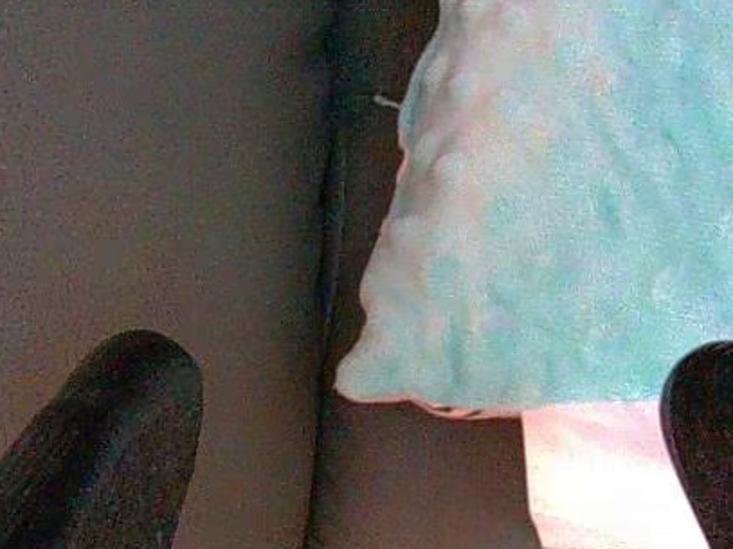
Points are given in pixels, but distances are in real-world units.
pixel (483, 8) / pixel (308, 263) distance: 9 cm
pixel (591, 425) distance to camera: 18 cm
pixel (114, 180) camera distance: 17 cm
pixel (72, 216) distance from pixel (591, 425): 13 cm
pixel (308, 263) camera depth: 22 cm
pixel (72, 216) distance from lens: 16 cm
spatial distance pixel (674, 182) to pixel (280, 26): 12 cm
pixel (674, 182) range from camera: 17 cm
